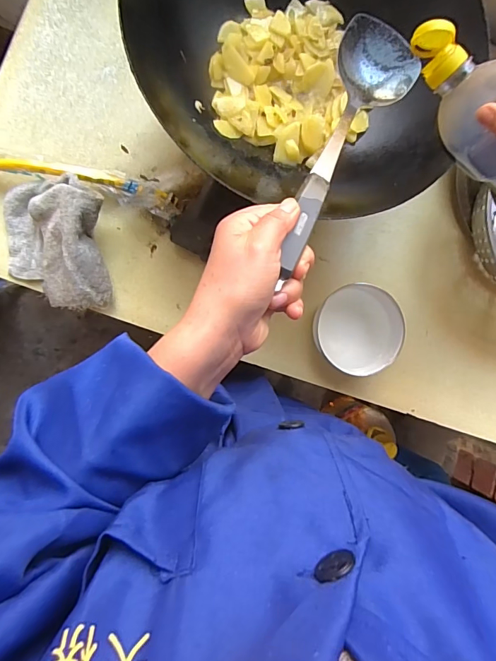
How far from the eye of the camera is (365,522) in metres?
0.228

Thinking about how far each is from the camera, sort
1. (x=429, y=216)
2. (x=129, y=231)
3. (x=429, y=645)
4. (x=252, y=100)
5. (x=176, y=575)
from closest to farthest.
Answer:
1. (x=429, y=645)
2. (x=176, y=575)
3. (x=252, y=100)
4. (x=129, y=231)
5. (x=429, y=216)

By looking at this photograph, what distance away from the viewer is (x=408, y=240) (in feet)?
2.304

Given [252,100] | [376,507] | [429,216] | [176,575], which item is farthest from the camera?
[429,216]

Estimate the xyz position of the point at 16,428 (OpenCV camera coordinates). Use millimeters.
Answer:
(-152, 62, 269)

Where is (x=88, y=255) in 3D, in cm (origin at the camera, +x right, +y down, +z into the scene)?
(-22.6, -10.8, 56.0)

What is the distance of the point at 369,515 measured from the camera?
0.767 feet

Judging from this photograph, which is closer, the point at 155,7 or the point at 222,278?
the point at 222,278

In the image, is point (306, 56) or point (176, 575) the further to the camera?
point (306, 56)

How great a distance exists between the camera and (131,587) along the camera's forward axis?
0.212 metres

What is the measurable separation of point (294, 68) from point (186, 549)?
0.588 m

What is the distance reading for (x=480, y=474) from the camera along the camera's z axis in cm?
137.5

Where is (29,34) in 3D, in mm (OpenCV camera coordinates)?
(-340, -461, 575)

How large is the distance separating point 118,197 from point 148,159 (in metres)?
0.092

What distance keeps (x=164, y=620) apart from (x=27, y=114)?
2.206 ft

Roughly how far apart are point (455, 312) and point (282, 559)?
0.632m

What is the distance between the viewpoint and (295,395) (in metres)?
1.382

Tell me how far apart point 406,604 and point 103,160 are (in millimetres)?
640

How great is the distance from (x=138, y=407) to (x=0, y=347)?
118.7 cm

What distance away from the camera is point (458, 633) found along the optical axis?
18.7cm

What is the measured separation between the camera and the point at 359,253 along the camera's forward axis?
0.691 metres

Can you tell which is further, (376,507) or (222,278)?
(222,278)

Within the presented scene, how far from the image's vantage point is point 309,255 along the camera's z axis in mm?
323
